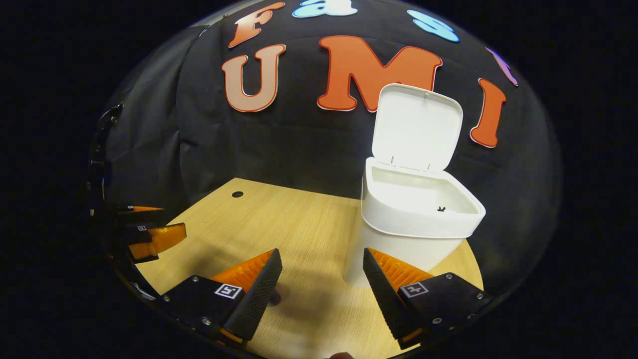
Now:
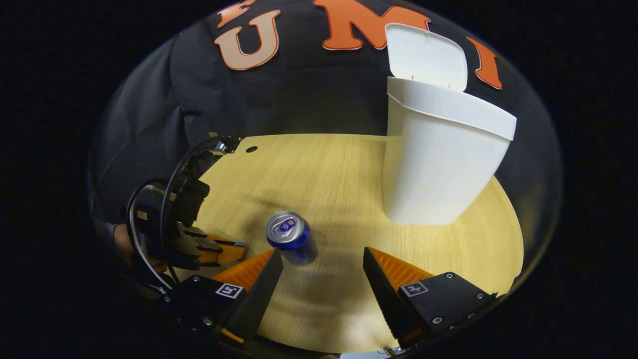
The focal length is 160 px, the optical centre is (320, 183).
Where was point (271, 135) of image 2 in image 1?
[258, 182]
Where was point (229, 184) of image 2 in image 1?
[212, 226]
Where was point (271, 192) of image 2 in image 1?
[249, 244]
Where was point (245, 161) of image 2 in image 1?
[230, 206]
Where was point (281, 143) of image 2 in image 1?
[265, 194]
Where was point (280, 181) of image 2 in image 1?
[257, 236]
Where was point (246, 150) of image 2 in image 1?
[232, 194]
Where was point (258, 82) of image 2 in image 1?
[254, 129]
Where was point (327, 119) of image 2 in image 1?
[310, 178]
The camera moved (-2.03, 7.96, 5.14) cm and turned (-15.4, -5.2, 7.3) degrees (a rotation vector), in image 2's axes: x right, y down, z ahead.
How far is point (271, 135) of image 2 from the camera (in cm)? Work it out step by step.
Match in image 1: (258, 182)
Lens distortion: too large to triangulate
Estimated depth ~ 66.6 cm
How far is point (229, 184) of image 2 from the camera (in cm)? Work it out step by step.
Match in image 1: (212, 226)
Lens distortion: too large to triangulate
Estimated depth ~ 41.4 cm
